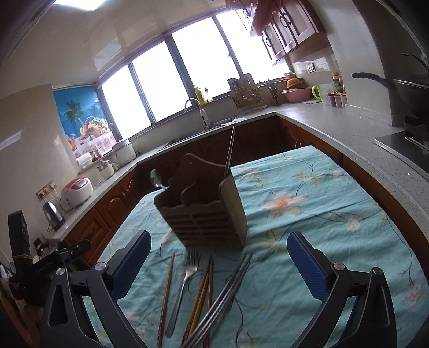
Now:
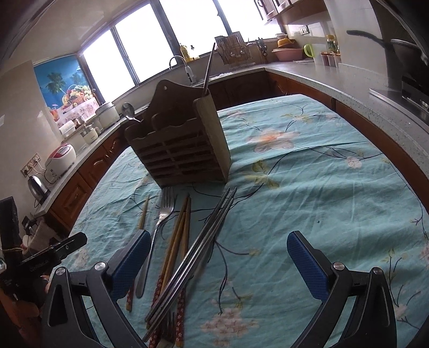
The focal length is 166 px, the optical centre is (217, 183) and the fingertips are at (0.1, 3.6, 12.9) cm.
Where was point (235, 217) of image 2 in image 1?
[250, 279]
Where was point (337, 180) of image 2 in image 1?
[336, 245]
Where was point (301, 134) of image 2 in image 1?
[310, 198]
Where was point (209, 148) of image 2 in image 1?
[230, 223]
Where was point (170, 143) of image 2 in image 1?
[197, 216]
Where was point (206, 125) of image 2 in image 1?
[229, 207]
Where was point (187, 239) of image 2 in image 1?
[210, 295]
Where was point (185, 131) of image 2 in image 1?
[210, 209]
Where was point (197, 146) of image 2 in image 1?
[220, 221]
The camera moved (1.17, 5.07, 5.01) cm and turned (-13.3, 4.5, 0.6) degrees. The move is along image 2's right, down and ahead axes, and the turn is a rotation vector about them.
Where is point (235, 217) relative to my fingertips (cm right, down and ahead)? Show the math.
In image 1: (250, 279)
Lens distortion: too large to triangulate
Depth by eye ≈ 20.3 cm
Right of the camera = (x - centre x) * depth / focal length = (235 - 217) * 20.3 / 166 = 2.2 cm
Down from the camera = (y - centre y) * depth / focal length = (217 - 183) * 20.3 / 166 = 4.2 cm
From the fingertips = (right, down, depth) - fingertips = (2.2, 4.2, 20.3) - (0.1, 3.6, 12.9) = (2.1, 0.6, 7.4) cm
Between the fingers? no
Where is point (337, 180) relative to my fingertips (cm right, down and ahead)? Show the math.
In image 1: (336, 245)
Lens distortion: too large to triangulate
Depth by eye ≈ 17.9 cm
Right of the camera ≈ 16.2 cm
Down from the camera ≈ -0.4 cm
From the fingertips = (right, down, depth) - fingertips = (16.2, -0.4, 17.9) - (0.1, 3.6, 12.9) = (16.1, -4.0, 5.0) cm
Between the fingers? no
